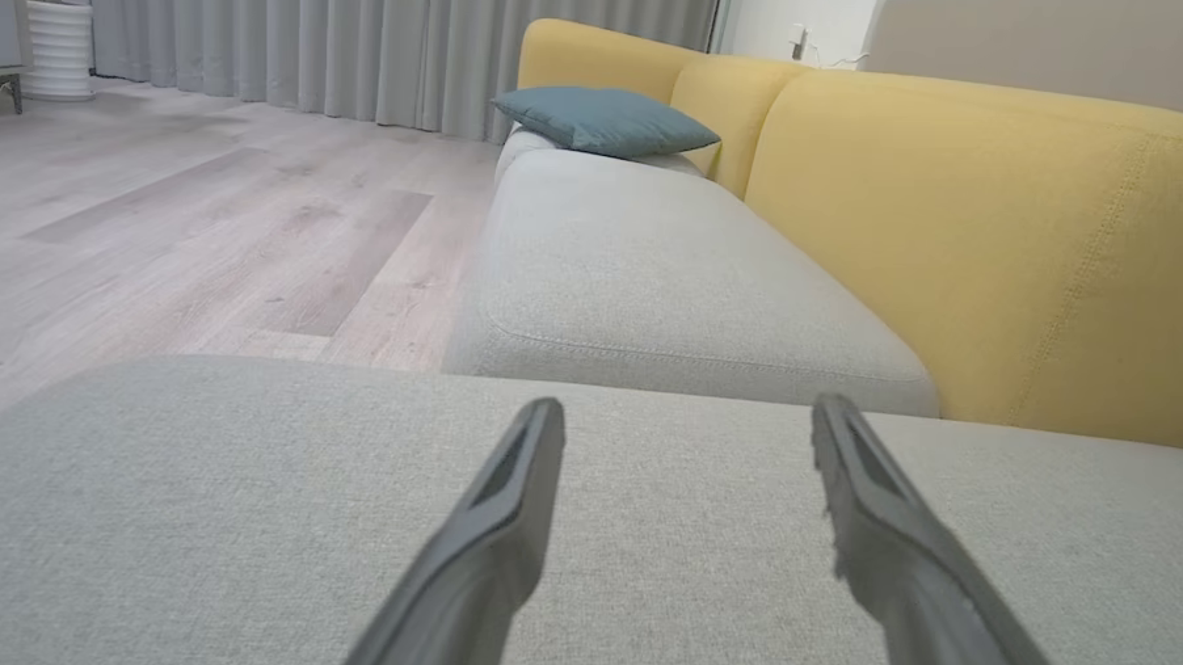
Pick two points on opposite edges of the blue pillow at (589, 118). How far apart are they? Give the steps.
Real span ~ 64.6 cm
Opposite edges: (494, 103), (719, 139)
Span in the image = sqrt((719 - 494)**2 + (139 - 103)**2) = 228 px
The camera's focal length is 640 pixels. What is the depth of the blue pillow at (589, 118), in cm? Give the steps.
Distance from the camera = focal length * real span / span in the image = 640 * 64.6 / 228 = 181.3 cm
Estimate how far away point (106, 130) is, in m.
2.205
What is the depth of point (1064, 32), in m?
1.103
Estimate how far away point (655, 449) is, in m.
0.407
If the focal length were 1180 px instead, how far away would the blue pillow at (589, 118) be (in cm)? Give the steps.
Distance from the camera = focal length * real span / span in the image = 1180 * 64.6 / 228 = 334.3 cm
